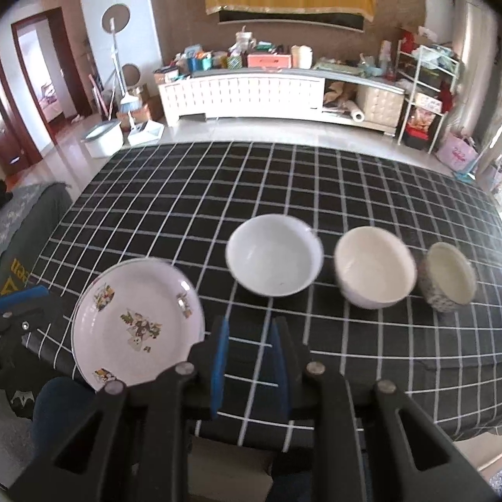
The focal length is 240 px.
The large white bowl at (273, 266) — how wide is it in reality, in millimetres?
118mm
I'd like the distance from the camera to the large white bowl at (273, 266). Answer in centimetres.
31.5cm
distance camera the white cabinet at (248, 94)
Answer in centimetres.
133.5cm
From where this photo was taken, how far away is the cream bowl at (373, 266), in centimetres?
29.8cm
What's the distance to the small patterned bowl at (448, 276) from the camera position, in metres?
0.256m
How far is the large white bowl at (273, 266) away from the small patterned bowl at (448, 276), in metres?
0.268m
